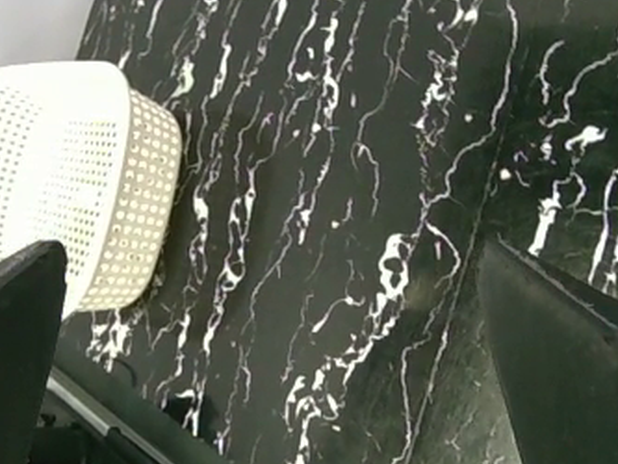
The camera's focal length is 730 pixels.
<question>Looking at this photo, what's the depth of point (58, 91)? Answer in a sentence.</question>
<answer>I'd estimate 76.0 centimeters.</answer>
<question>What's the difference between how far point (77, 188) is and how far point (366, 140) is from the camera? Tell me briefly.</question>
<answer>Roughly 25.0 centimeters farther from the camera.</answer>
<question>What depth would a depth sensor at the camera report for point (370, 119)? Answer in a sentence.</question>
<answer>I'd say 53.4 centimeters.</answer>
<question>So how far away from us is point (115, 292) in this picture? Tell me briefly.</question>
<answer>Depth: 64.6 centimeters.</answer>
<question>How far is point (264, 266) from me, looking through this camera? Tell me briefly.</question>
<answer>Estimated at 58.2 centimeters.</answer>
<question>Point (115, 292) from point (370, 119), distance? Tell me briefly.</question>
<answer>Roughly 27.9 centimeters in a straight line.</answer>
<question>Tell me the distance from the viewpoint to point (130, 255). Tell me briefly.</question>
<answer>About 63.6 centimeters from the camera.</answer>
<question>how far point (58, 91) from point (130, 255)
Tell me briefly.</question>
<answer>roughly 23.9 centimeters</answer>
